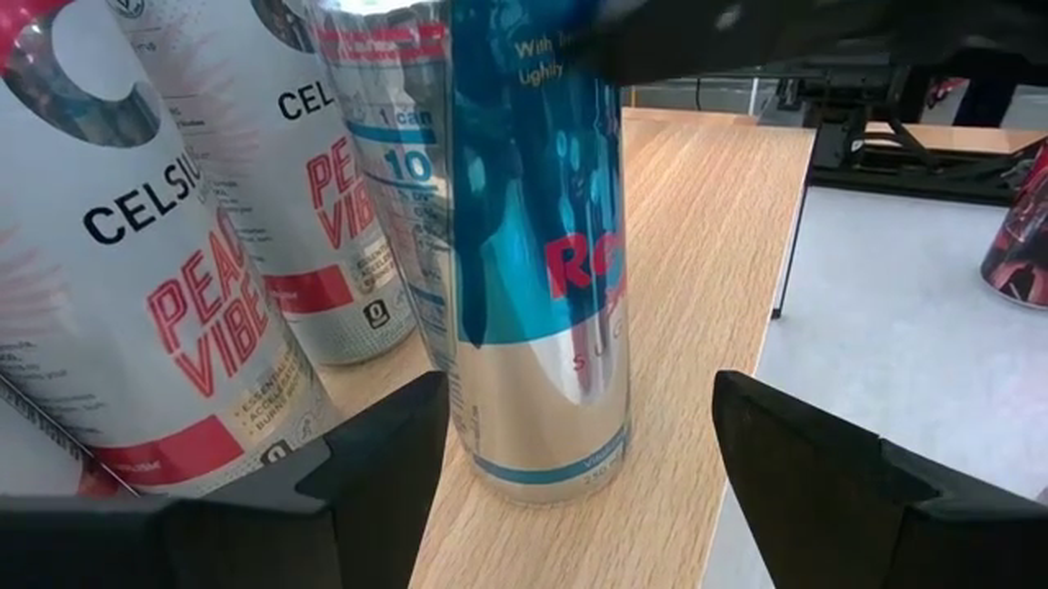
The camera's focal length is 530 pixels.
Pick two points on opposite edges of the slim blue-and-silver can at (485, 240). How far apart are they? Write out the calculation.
True span: about 4.6 cm
Endpoints: (398, 258), (623, 214)
Span in the image = sqrt((623 - 398)^2 + (258 - 214)^2) = 229 px
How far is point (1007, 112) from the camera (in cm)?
67.0
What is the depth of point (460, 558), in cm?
14.0
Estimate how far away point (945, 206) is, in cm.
47.5
